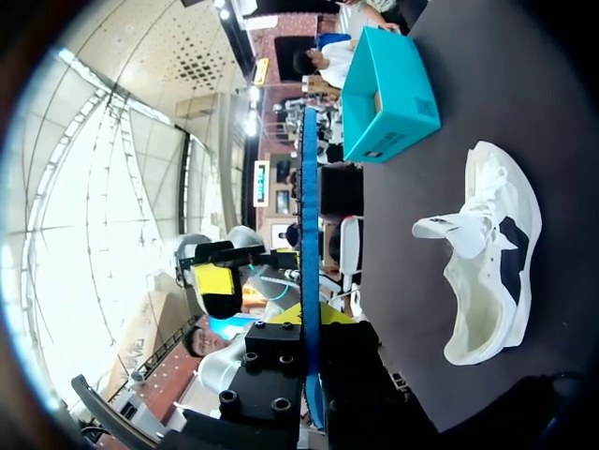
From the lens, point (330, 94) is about 4.17 m away.
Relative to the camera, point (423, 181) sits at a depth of 0.41 m.
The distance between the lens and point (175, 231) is 4.71 m.
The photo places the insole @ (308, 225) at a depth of 0.09 m.
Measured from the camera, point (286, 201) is 6.60 m away.
